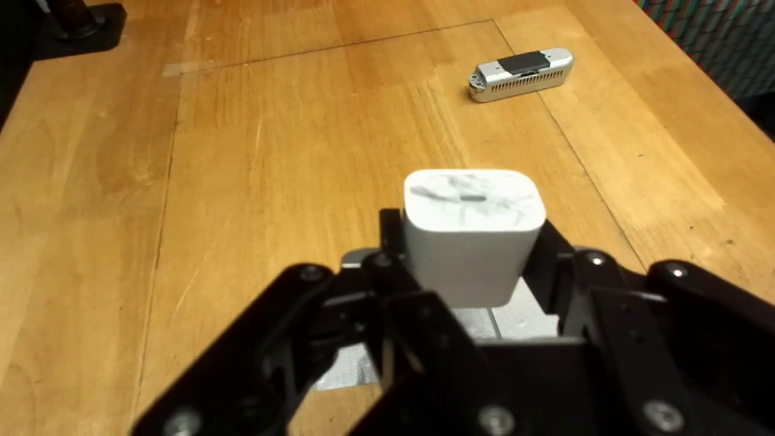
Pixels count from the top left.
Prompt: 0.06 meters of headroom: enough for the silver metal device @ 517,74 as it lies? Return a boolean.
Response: true

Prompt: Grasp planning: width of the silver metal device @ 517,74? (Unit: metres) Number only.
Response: 0.032

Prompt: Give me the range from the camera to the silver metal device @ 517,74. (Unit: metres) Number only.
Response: 0.360

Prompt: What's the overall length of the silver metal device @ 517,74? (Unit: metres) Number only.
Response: 0.087

